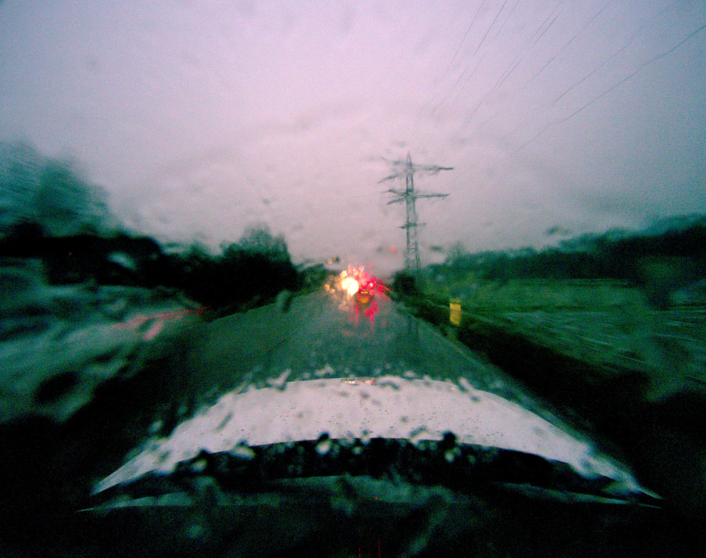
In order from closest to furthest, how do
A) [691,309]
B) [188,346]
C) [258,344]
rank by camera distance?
[188,346], [258,344], [691,309]

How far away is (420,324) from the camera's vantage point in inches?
356

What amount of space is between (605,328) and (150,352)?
23.3 m

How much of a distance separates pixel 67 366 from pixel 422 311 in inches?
416

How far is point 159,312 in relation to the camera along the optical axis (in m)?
3.87

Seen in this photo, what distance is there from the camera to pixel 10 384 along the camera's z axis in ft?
6.99

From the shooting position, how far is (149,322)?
3.63 meters

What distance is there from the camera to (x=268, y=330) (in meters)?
8.03

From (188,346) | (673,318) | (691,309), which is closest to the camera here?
(188,346)

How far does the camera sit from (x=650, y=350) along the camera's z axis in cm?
1210

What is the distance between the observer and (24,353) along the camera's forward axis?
90.5 inches

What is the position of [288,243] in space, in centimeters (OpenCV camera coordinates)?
(-962, -459, 3647)

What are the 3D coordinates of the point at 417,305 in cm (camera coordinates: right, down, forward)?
(334, 152, 1468)

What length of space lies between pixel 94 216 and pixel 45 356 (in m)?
10.8

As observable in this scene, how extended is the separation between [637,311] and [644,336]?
14.2 m

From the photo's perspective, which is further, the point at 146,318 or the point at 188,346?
the point at 188,346

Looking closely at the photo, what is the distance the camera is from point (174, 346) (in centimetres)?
406

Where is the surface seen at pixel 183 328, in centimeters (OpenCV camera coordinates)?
(-285, 83, 432)

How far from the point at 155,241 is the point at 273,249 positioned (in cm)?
1762

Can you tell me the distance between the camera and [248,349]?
5.96m

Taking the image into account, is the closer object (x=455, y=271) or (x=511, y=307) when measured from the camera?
(x=455, y=271)

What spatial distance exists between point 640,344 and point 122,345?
769 inches

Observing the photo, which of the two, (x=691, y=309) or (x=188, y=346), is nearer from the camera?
(x=188, y=346)
